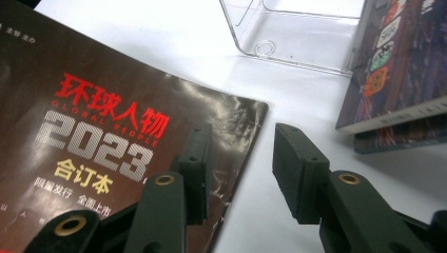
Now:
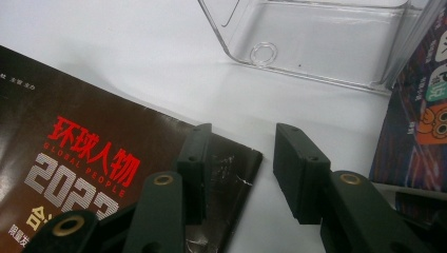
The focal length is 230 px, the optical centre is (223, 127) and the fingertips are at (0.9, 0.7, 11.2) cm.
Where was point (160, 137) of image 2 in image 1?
[185, 99]
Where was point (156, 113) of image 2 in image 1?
[178, 79]
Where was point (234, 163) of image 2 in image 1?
[246, 113]
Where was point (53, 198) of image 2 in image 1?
[80, 152]
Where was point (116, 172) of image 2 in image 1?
[147, 127]
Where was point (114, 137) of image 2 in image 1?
[138, 97]
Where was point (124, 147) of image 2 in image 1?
[152, 106]
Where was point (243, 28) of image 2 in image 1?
[250, 30]
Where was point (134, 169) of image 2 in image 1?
[164, 124]
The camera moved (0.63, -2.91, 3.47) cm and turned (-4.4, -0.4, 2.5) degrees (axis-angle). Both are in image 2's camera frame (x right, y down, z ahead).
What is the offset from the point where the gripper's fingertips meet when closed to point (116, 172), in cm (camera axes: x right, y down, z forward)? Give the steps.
In image 1: (147, 127)
Lens distortion: small
Corrected for the turn = (147, 127) rotated by (4.4, 0.4, -2.5) degrees = (148, 113)
Shift in y = 113 - 172 = -59 px
Pixels from centre = 113 - 127 = -14 px
Depth = (focal length * move down - pixels from centre * move ahead) / shift = (230 * (-2.91) - (-14) * 3.47) / (-59) = (-669.3 - (-48.58)) / (-59) = -620.72 / (-59) = 10.5 cm
Right of the camera = (x - centre x) * depth / focal length = (116 - 223) * 10.5 / 230 = -4.9 cm
Down from the camera = (y - centre y) * depth / focal length = (172 - 127) * 10.5 / 230 = 2.1 cm
From the fingertips = (right, down, depth) - fingertips = (-4.9, 2.1, 10.5) - (0.9, 0.7, 11.2) = (-5.8, 1.4, -0.7) cm
Between the fingers? no
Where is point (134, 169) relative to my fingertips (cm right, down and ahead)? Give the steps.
In image 1: (164, 124)
Lens distortion: small
Corrected for the turn = (164, 124) rotated by (4.4, 0.4, -2.5) degrees = (165, 109)
Shift in y = 109 - 169 = -60 px
Pixels from centre = 109 - 127 = -18 px
Depth = (focal length * move down - pixels from centre * move ahead) / shift = (230 * (-2.91) - (-18) * 3.47) / (-60) = (-669.3 - (-62.46)) / (-60) = -606.84 / (-60) = 10.1 cm
Right of the camera = (x - centre x) * depth / focal length = (134 - 223) * 10.1 / 230 = -3.9 cm
Down from the camera = (y - centre y) * depth / focal length = (169 - 127) * 10.1 / 230 = 1.8 cm
From the fingertips = (right, down, depth) - fingertips = (-3.9, 1.8, 10.1) - (0.9, 0.7, 11.2) = (-4.8, 1.1, -1.1) cm
Between the fingers? maybe
